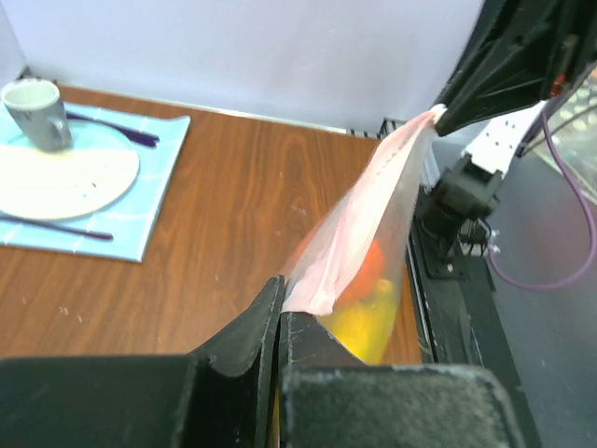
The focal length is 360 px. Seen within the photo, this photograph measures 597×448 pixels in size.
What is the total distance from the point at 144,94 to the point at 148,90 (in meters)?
0.017

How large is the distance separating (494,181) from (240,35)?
19.83 inches

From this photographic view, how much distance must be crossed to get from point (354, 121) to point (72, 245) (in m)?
0.591

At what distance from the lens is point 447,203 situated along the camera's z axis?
1.734 feet

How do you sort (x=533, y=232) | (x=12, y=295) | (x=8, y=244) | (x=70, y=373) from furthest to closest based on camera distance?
(x=533, y=232), (x=8, y=244), (x=12, y=295), (x=70, y=373)

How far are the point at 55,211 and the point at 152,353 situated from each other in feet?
0.823

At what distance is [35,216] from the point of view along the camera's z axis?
48.8cm

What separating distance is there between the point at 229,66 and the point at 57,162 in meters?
0.353

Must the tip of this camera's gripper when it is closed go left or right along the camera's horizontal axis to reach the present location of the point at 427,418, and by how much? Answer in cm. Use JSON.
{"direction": "right", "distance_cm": 1.9}

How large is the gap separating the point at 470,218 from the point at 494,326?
161 mm

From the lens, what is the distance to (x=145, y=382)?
32 millimetres

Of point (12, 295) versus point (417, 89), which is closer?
point (12, 295)

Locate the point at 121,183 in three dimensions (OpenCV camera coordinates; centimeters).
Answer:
(-27.8, -6.6, 54.9)

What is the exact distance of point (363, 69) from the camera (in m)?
0.709

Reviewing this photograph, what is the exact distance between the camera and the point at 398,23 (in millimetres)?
640

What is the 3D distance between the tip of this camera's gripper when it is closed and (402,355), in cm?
38.4

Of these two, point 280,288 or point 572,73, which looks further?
point 572,73

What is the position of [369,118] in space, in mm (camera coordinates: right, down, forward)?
(143, -239, 796)

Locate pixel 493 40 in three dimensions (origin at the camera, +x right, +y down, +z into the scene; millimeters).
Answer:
(136, -133, 257)

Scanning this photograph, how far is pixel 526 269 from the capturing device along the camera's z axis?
0.606 m

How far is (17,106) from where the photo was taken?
0.486 metres

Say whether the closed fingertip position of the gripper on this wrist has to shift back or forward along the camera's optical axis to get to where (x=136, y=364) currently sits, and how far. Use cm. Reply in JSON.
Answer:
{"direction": "back", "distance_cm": 11.5}

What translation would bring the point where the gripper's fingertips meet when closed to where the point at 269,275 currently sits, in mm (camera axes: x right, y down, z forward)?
(-42, 44, 364)

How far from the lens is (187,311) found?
0.459 meters

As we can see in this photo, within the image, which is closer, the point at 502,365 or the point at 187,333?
the point at 187,333

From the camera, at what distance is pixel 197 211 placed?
1.833 feet

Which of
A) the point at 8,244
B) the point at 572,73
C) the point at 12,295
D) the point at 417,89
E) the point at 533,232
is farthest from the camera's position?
the point at 417,89
